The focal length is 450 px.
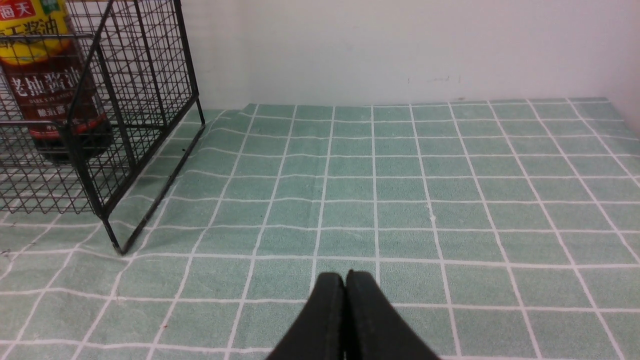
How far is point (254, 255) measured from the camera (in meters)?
0.362

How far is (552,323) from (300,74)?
0.407m

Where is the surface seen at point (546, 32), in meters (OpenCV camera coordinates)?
(0.248, -0.178, 0.521)

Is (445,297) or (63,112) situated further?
(63,112)

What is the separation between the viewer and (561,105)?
0.533 metres

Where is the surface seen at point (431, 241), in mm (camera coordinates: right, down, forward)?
(81, 42, 360)

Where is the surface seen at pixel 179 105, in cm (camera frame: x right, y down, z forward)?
(-18.0, -9.9, 54.3)

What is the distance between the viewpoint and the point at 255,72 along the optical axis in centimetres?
57.7

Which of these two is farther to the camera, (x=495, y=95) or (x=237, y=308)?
(x=495, y=95)

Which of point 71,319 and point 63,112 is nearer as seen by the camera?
point 71,319

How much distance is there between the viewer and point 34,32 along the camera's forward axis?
1.190ft

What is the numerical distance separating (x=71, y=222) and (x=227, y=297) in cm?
18.8

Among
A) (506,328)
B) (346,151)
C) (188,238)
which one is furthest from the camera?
(346,151)

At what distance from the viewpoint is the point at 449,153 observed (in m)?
0.464

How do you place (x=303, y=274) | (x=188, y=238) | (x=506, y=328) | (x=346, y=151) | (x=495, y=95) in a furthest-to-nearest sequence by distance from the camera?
(x=495, y=95) → (x=346, y=151) → (x=188, y=238) → (x=303, y=274) → (x=506, y=328)

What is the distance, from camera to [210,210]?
416 mm

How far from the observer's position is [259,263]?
0.355 metres

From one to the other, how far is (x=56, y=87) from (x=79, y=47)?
4.1 cm

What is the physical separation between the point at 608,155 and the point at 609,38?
0.165m

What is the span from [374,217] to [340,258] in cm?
5.7

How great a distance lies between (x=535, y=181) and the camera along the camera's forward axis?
0.415 m

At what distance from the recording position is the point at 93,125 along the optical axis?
414 millimetres

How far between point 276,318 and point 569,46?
1.499 feet
